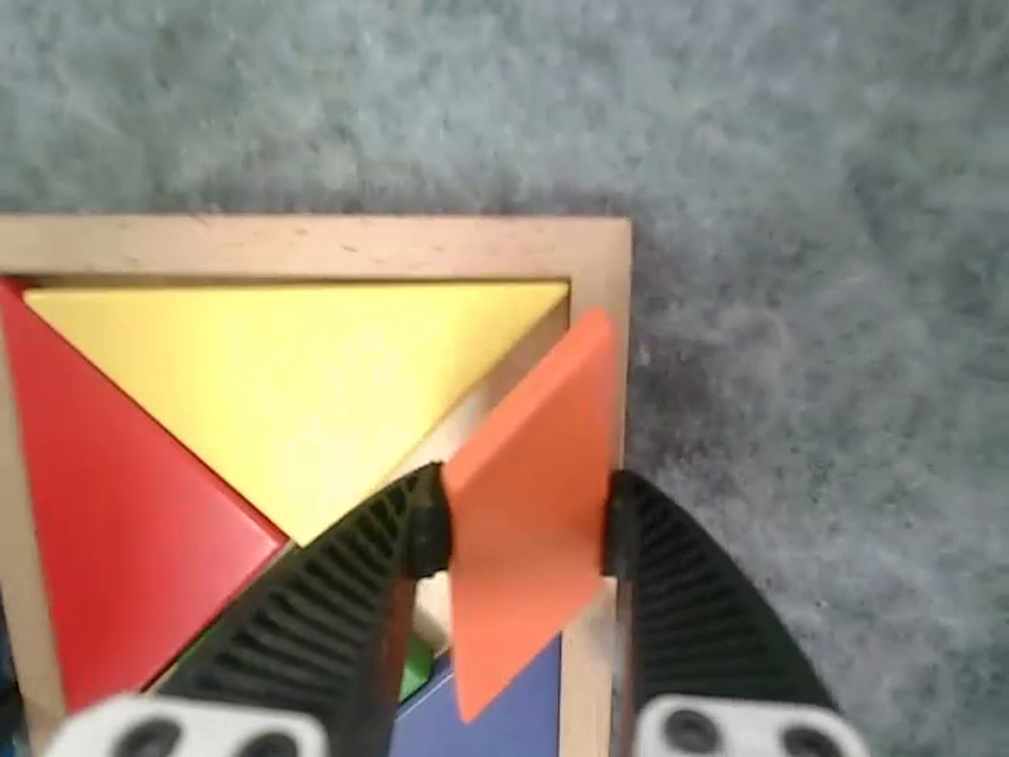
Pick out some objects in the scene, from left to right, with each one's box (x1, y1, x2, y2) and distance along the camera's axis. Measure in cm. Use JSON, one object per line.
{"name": "red triangle block", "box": [0, 281, 284, 711], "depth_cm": 13.8}
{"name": "wooden puzzle tray", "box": [0, 216, 632, 757], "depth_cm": 12.3}
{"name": "yellow triangle block", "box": [25, 282, 568, 544], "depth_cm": 13.0}
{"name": "blue triangle block", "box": [389, 637, 561, 757], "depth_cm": 14.0}
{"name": "green block", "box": [399, 634, 434, 702], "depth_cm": 14.1}

